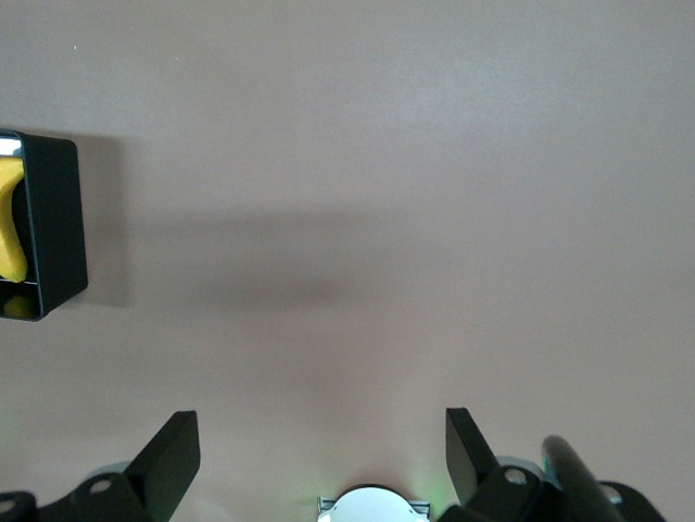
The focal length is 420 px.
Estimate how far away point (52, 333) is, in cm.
68.1
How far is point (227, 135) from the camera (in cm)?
57.1
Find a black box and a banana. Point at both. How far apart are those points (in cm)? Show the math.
Black box: at (47, 201), depth ~ 53.7 cm
Banana: at (13, 260), depth ~ 59.9 cm
Difference in the image plane ~ 12.0 cm
Depth difference = 59.9 - 53.7 = 6.2 cm
Straight-line distance = sqrt(difference in the image plane**2 + depth difference**2) = sqrt(12.0**2 + 6.2**2) = 13.5 cm
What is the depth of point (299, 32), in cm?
52.9
